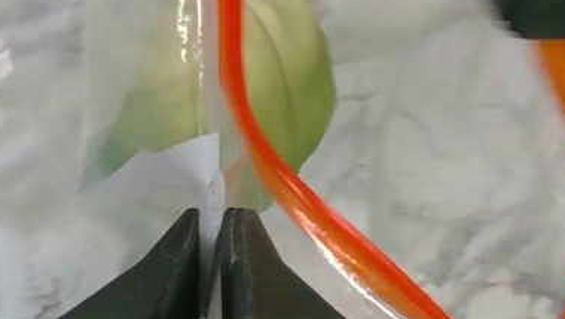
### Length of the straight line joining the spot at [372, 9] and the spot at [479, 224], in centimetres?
About 14.4 cm

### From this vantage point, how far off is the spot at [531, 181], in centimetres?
About 41.2 cm

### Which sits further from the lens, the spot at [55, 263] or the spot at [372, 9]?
The spot at [372, 9]

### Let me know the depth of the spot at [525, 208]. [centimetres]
About 40.9 cm

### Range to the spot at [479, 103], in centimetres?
About 40.0 cm

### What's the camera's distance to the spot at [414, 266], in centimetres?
About 37.8 cm

